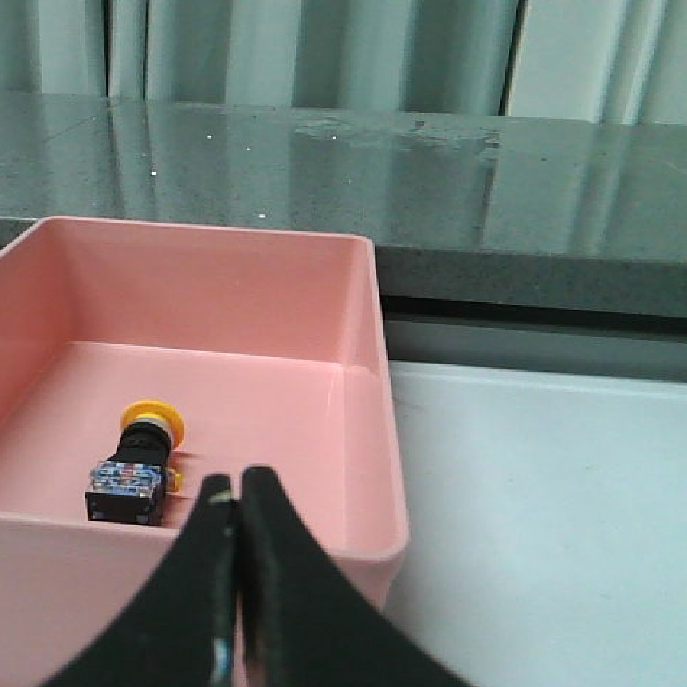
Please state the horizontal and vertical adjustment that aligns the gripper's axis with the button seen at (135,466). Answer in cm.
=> Left: 5.2 cm, down: 11.7 cm.
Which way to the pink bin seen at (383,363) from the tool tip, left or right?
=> Right.
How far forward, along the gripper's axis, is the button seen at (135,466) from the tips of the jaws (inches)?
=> About 8.3 in.
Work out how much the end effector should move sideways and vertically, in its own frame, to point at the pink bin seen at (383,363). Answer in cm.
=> Right: 6.7 cm, down: 5.8 cm.
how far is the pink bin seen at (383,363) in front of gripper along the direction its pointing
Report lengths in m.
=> About 0.202 m.
